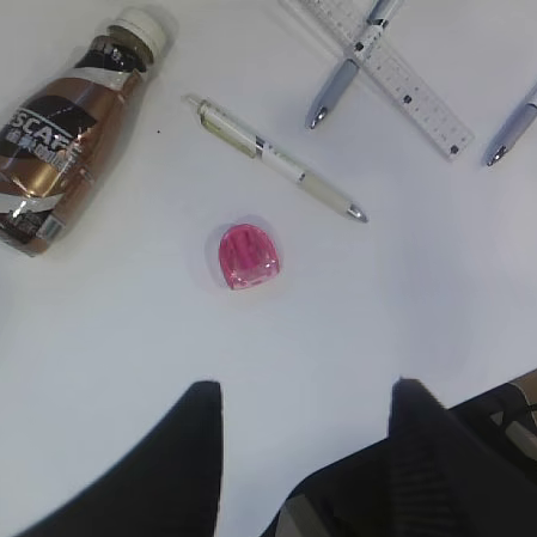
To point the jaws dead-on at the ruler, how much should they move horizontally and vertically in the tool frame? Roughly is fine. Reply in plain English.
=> Jog 4 inches right and 0 inches up.
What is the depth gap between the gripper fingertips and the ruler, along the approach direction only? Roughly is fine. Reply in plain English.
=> The ruler: 13 inches.
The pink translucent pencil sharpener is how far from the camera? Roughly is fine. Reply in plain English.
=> The camera is 15 inches from the pink translucent pencil sharpener.
